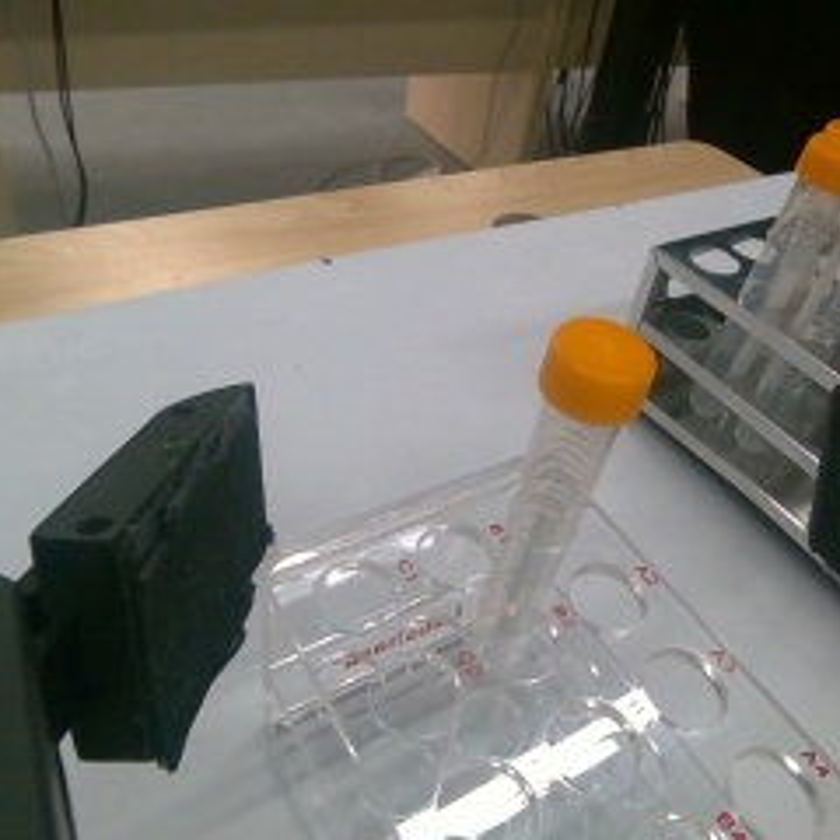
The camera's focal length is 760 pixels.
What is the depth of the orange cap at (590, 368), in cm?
13.6
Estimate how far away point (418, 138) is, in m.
2.244
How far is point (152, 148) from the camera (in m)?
1.961
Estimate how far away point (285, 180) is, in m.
1.938
